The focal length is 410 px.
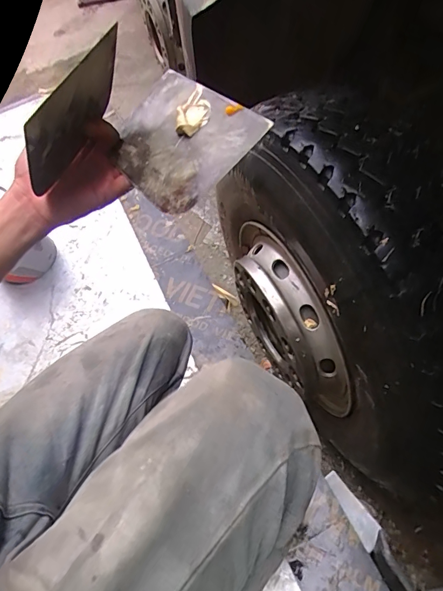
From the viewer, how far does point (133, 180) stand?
1.289ft

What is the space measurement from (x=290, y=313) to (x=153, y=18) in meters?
1.497

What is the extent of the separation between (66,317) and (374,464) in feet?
2.617

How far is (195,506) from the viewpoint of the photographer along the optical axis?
284 mm

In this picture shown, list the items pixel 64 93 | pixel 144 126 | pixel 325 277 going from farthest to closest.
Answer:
1. pixel 325 277
2. pixel 144 126
3. pixel 64 93

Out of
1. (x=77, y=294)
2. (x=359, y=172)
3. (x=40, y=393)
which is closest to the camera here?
(x=40, y=393)

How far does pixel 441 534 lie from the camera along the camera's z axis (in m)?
1.224

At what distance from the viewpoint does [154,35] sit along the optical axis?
1800 millimetres

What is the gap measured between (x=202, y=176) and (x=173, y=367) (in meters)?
0.338

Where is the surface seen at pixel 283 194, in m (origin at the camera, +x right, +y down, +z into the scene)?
(0.117, -0.191, 0.772)

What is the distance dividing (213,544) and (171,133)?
348mm

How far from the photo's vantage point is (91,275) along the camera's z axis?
3.130 feet

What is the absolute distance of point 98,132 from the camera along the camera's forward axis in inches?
16.22

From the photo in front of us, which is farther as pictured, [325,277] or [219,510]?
[325,277]

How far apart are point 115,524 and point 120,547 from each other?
0.63 inches

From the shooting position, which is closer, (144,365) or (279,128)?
(144,365)

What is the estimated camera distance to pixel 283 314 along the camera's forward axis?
0.919 metres

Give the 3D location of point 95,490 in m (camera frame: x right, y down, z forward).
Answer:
(-0.099, 0.153, 0.318)

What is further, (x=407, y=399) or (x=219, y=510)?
(x=407, y=399)

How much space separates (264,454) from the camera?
0.302m

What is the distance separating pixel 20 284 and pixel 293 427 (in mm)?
834

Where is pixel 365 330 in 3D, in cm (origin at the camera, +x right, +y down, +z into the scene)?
(24.6, 6.0, 69.5)

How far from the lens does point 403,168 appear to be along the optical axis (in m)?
0.662
